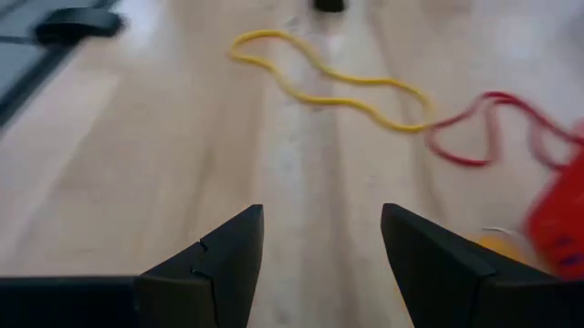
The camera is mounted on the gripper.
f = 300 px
The side-to-side move that centers the gripper on the yellow coil keychain at (265,33) is 0.034 m left.
For the fingertips to be even with the yellow coil keychain at (265,33), the arm must advance 0.164 m.
To aim directly at the yellow coil keychain at (265,33), the end effector must shift, in its own camera frame, up.
